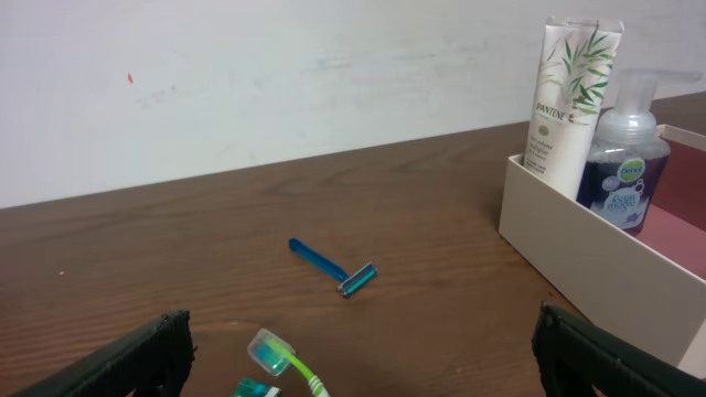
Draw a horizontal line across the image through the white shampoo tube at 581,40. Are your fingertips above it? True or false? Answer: False.
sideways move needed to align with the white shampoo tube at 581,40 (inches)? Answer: 6.5in right, approximately.
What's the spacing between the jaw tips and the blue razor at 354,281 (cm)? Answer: 24.6cm in a straight line.
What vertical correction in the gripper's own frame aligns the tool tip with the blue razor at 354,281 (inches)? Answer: It's 5.7in down in the gripper's frame.
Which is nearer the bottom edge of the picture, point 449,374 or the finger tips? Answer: Point 449,374 is nearer the bottom of the picture than the finger tips.
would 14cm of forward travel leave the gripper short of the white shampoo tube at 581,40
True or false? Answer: true
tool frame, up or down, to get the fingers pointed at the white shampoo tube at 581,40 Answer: It's up.
